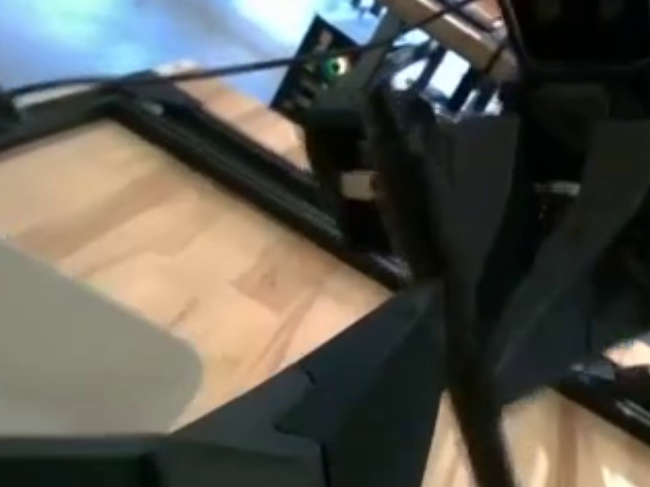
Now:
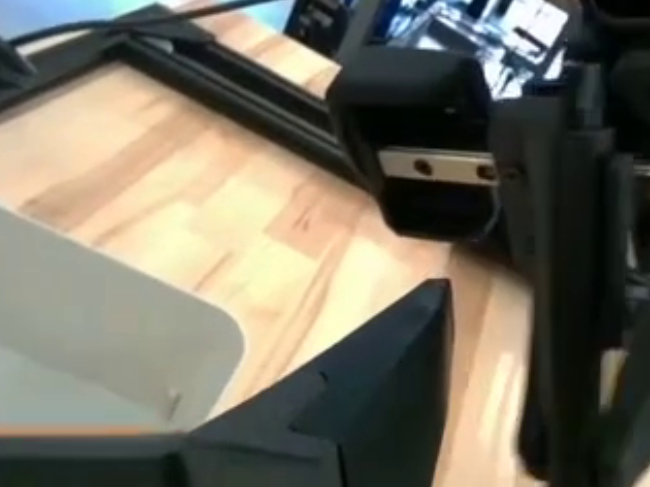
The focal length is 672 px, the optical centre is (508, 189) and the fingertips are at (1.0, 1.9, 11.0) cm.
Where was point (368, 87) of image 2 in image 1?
[334, 112]
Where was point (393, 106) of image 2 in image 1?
[353, 127]
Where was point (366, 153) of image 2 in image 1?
[331, 176]
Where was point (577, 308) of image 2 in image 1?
[496, 285]
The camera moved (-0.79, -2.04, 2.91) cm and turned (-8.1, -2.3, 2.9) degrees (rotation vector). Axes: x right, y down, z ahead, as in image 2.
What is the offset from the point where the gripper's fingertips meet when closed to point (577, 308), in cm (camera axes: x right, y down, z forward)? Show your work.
Same point in image 1: (496, 285)
Lens distortion: small
With the camera's turn undone = (496, 285) rotated by (8.1, 2.3, -2.9) degrees = (525, 189)
Disparity in y = 189 − 308 = -119 px
Pixels from centre = 189 − 189 = 0 px
Depth = (focal length × move down − pixels from centre × move ahead) ÷ disparity = (672 × (-2.04) − 0 × 2.91) ÷ (-119) = (-1370.88 − 0) ÷ (-119) = -1370.88 ÷ (-119) = 11.5 cm
Right of the camera = (x − centre x) × depth ÷ focal length = (577 − 508) × 11.5 ÷ 672 = 1.2 cm
Down from the camera = (y − centre y) × depth ÷ focal length = (308 − 189) × 11.5 ÷ 672 = 2.0 cm
From the fingertips = (right, down, depth) − fingertips = (1.2, 2.0, 11.5) − (1.0, 1.9, 11.0) = (0.2, 0.1, 0.5) cm
Between the fingers? yes
